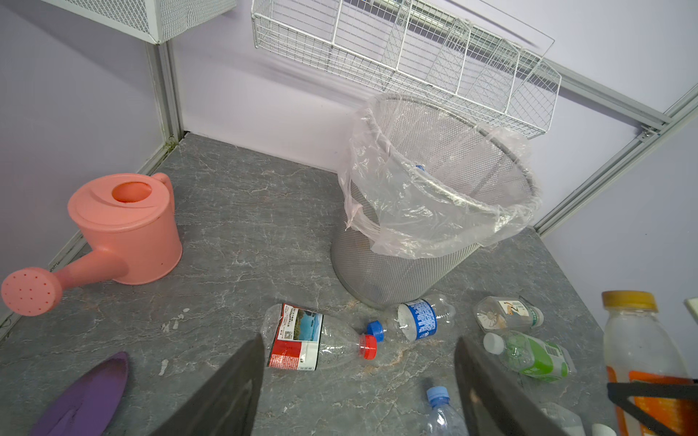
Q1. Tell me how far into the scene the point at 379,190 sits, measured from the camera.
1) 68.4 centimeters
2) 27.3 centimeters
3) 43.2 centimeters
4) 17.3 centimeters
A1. 2

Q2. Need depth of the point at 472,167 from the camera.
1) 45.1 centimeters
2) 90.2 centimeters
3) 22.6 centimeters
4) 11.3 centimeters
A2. 1

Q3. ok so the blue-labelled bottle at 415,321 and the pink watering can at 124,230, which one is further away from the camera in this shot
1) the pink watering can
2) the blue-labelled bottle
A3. 2

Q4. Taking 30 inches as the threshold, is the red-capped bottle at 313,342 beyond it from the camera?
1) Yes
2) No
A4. 2

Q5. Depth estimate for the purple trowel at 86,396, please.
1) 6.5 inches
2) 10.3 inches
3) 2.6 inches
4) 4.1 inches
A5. 2

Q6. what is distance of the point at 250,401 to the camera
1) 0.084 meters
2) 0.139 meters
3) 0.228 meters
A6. 1

